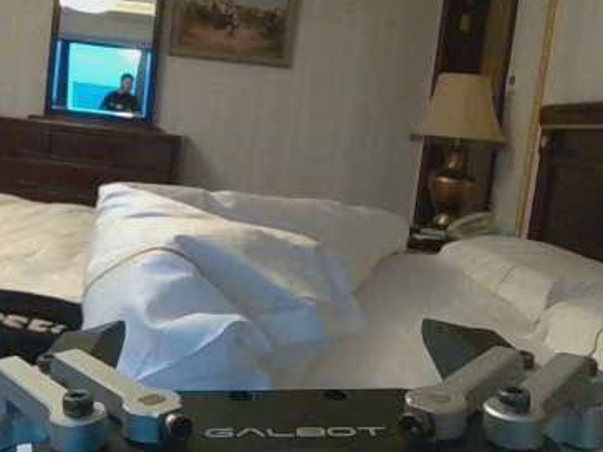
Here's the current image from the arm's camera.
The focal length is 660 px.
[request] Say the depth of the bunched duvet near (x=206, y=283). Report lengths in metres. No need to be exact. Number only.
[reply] 0.8
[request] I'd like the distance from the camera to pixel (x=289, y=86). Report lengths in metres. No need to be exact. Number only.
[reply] 4.2
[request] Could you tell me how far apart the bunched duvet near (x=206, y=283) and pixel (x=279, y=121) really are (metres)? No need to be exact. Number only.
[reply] 3.5
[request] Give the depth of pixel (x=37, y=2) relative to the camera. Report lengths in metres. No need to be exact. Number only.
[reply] 3.9
